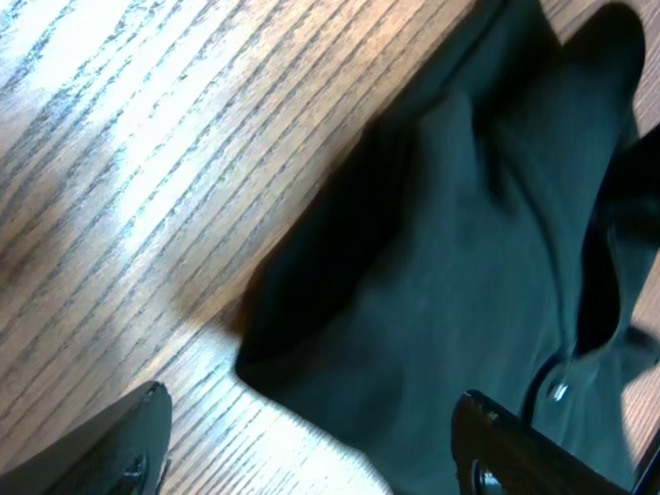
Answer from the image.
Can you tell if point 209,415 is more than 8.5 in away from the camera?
No
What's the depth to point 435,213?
Estimated at 0.167 m.
